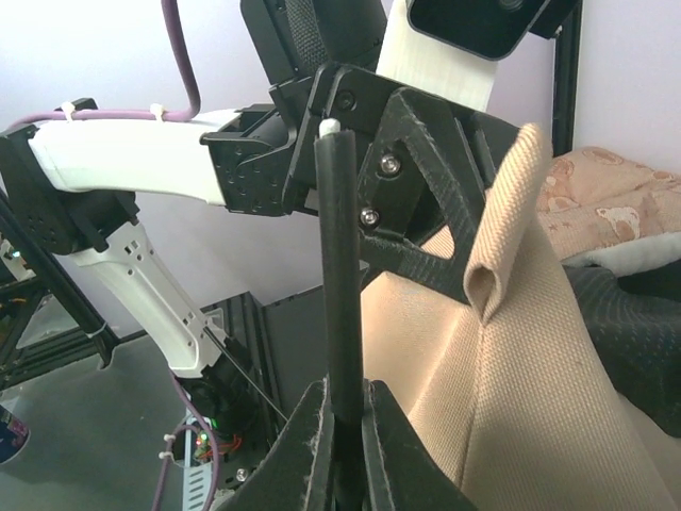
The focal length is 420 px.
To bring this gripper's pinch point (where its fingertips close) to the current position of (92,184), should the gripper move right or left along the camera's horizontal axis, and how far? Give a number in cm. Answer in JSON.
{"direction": "left", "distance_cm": 20.7}

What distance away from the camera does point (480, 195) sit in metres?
0.114

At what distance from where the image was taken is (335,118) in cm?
15.2

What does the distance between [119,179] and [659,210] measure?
68.9 cm

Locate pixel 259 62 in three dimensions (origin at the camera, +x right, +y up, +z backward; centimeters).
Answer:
(-12.2, 30.8, -65.7)

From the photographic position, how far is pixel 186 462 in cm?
58.0

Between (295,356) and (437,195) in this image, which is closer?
(437,195)

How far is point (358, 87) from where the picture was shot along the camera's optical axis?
0.147 m

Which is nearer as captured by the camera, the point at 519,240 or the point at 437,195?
the point at 519,240

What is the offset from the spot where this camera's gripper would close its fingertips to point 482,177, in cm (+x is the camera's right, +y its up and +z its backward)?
(4.1, 5.7, -3.0)

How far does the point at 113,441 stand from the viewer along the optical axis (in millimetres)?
640

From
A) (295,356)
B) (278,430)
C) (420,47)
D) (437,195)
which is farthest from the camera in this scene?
(295,356)

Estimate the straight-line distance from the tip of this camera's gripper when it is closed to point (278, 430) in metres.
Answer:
0.544

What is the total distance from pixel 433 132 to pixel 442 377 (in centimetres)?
7.4

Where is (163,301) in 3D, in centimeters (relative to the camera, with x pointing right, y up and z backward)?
(-19.0, -4.9, -45.7)

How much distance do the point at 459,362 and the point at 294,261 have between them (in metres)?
0.775

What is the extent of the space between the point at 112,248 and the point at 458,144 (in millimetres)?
383

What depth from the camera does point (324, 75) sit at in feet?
0.508

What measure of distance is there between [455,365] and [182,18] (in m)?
0.676

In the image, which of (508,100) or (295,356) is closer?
(295,356)

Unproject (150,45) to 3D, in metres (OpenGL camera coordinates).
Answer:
(-0.274, 0.313, -0.609)

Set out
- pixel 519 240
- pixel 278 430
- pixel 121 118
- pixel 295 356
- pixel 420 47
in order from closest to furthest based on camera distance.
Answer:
1. pixel 519 240
2. pixel 420 47
3. pixel 121 118
4. pixel 278 430
5. pixel 295 356

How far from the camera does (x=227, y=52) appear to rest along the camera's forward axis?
25.19 inches

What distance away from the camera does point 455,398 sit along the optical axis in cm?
10.0

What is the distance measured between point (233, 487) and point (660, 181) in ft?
2.539

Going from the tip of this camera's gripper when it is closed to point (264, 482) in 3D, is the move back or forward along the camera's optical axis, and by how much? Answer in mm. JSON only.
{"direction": "back", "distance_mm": 40}

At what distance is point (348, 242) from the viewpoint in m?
0.067
